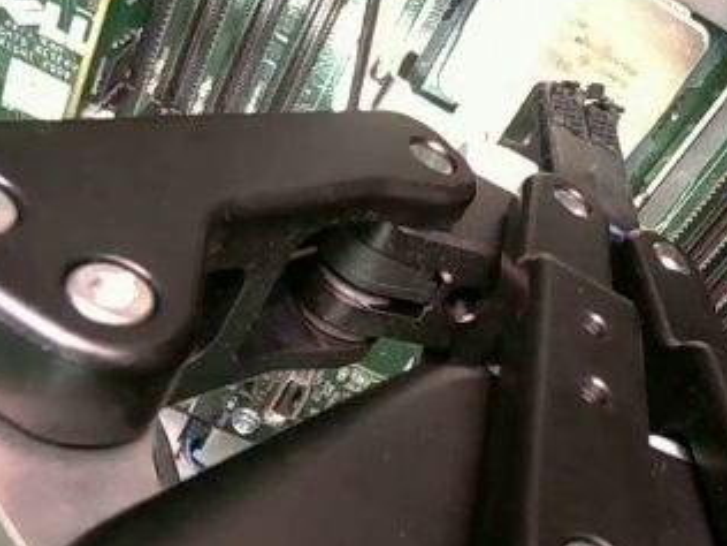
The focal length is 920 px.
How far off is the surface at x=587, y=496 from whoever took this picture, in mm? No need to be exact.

Around 74 mm.

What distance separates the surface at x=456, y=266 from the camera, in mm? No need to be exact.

Depth: 121 mm.

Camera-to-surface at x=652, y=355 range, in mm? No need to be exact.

Close to 113 mm.

